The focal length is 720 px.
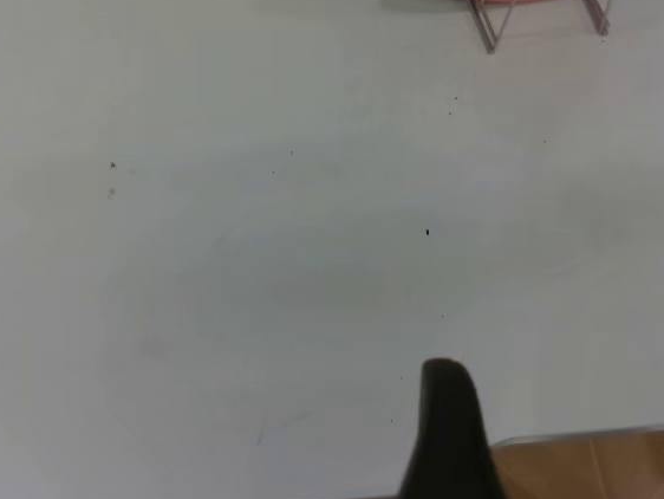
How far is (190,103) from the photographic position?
51.4cm

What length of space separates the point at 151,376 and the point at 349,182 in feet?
0.58

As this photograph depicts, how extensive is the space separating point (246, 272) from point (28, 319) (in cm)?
13.5

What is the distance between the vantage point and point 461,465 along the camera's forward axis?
93 mm

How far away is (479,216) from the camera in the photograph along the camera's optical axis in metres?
0.47

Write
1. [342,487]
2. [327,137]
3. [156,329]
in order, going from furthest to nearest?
[327,137]
[156,329]
[342,487]

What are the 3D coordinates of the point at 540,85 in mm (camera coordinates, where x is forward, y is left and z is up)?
(512, -147, 115)

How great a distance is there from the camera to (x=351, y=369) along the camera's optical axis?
0.43m

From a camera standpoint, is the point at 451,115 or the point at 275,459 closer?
the point at 275,459

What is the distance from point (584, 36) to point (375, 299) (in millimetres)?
257

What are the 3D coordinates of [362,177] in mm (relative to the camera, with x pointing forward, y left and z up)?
(484, -20, 48)

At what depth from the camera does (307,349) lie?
1.429 feet

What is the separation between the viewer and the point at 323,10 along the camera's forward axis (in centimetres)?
54.6

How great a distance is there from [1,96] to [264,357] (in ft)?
0.90

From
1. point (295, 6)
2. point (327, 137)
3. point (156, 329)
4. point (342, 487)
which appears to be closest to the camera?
point (342, 487)

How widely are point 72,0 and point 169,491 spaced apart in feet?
1.23

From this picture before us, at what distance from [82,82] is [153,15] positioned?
0.07 meters

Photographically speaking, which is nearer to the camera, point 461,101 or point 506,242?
point 506,242

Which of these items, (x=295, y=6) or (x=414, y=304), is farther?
(x=295, y=6)

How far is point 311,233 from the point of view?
0.47 meters

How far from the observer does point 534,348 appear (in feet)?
1.42

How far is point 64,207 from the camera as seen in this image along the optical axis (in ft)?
1.58

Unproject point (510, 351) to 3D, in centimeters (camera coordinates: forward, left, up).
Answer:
(43.1, -10.6, -6.1)
